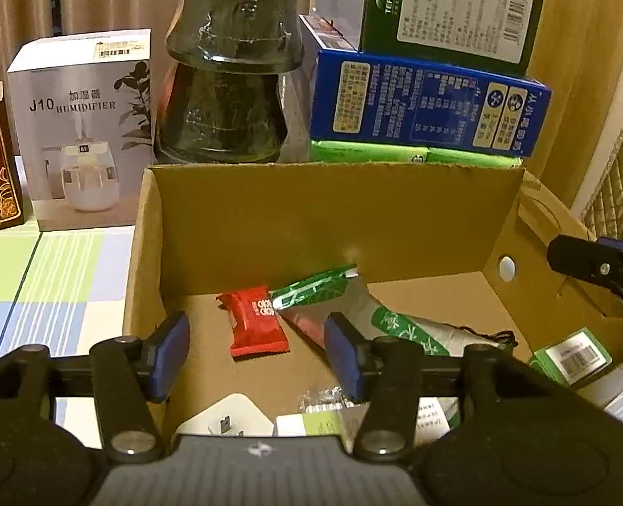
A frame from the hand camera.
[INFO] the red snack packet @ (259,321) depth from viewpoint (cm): 32.9
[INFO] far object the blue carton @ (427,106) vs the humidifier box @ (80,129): blue carton
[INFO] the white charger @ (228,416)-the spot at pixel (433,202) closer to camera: white charger @ (228,416)
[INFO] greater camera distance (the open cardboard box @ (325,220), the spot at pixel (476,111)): spot at pixel (476,111)
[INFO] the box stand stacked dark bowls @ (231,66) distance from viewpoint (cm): 31.7
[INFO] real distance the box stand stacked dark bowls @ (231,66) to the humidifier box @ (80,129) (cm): 15.2
